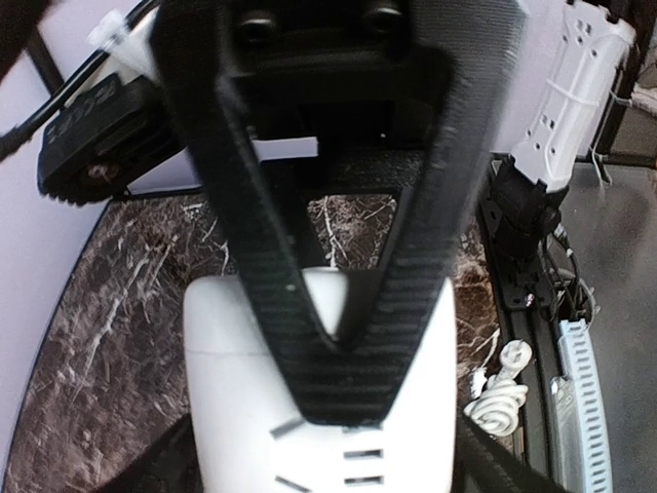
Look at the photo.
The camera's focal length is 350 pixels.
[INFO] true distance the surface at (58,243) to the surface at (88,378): 28 centimetres
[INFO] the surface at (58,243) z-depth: 54 centimetres
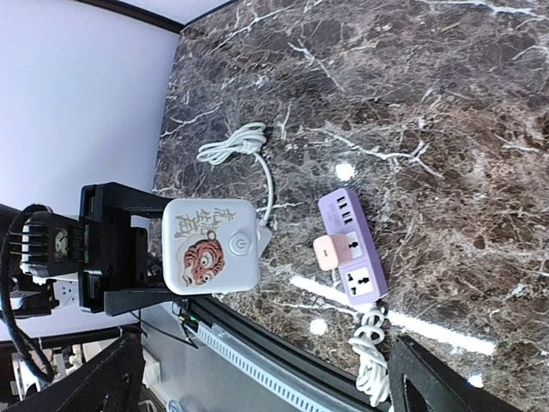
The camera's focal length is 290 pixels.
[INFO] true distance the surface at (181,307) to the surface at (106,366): 69 centimetres
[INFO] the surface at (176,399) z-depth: 75 centimetres
